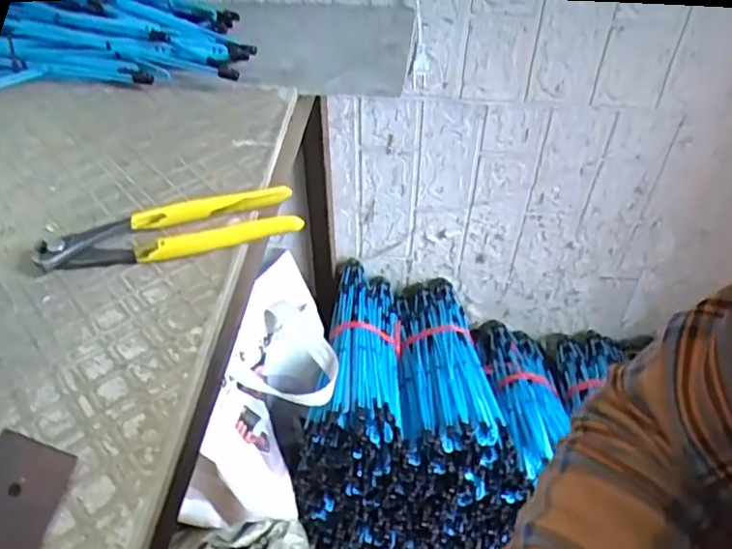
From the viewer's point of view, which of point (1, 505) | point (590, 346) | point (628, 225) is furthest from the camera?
point (590, 346)

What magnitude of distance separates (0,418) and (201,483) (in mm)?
485

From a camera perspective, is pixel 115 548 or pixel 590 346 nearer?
pixel 115 548

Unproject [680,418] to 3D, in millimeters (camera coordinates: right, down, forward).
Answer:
(136, 63, 268)

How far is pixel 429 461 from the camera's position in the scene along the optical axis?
0.750m

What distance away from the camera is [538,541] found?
27.0 centimetres

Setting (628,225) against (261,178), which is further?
(628,225)

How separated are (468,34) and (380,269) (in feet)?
1.333

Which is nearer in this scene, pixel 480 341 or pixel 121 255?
pixel 121 255

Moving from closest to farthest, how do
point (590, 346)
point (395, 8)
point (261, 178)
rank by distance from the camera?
point (261, 178) → point (395, 8) → point (590, 346)

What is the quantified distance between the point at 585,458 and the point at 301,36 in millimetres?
490

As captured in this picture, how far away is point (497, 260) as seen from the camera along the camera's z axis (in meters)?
0.920

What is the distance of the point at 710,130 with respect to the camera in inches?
28.22

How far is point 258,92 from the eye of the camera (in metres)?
0.566

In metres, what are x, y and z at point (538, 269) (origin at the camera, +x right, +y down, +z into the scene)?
(0.259, -0.008, 0.930)

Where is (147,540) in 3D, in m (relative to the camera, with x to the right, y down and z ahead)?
(-0.097, 0.118, 0.275)

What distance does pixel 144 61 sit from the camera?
56.1 cm

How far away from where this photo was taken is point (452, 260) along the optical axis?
36.98 inches

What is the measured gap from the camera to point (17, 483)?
0.271 m

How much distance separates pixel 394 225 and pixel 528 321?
28.2 cm

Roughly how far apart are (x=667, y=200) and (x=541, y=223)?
160mm

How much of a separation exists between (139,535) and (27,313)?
0.166 meters

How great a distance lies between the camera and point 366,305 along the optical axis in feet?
2.877
